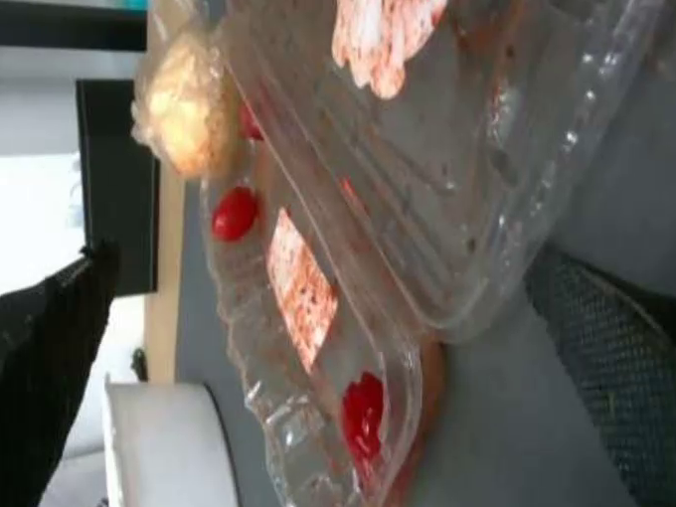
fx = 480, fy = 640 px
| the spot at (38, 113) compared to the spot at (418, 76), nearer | The spot at (418, 76). |
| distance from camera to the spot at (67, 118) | 71.9 cm. |
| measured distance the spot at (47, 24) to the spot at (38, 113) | 10.3 cm. |
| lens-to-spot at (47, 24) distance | 68.4 cm. |
